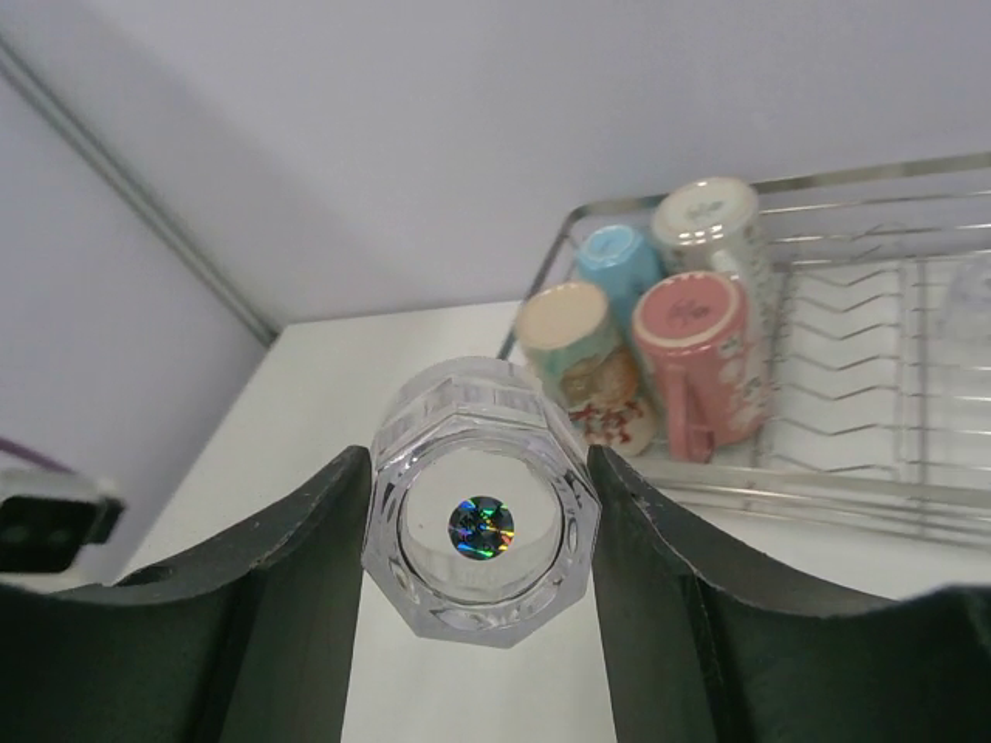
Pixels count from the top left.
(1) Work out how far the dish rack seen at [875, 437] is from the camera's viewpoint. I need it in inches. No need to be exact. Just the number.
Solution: 18
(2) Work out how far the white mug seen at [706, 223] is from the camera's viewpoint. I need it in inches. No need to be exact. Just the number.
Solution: 19
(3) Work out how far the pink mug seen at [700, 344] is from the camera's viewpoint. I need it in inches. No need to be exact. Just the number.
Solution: 16
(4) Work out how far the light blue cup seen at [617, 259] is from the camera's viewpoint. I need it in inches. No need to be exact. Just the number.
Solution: 21
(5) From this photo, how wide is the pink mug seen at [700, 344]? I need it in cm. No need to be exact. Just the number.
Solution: 9
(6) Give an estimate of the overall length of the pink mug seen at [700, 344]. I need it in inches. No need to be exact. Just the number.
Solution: 5
